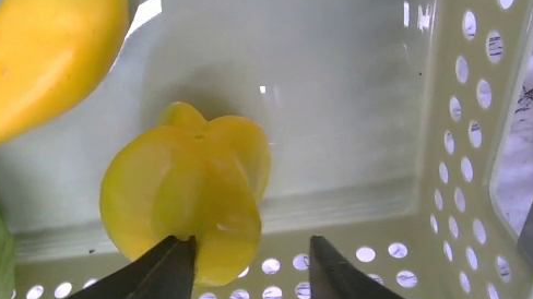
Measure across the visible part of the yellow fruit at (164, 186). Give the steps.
Actual size ≈ 5.2 cm
Edges: (106, 173), (257, 209)
Size in pixels = √((257 − 106)² + (209 − 173)²) = 155 px
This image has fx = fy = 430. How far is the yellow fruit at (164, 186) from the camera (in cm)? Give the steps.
Distance = focal length × actual size ÷ size in pixels = 430 × 5.2 ÷ 155 = 14.4 cm
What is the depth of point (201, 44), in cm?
15.0
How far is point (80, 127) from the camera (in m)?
0.170
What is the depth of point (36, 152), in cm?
17.7
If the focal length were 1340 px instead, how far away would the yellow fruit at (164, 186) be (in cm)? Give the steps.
Distance = focal length × actual size ÷ size in pixels = 1340 × 5.2 ÷ 155 = 45.0 cm
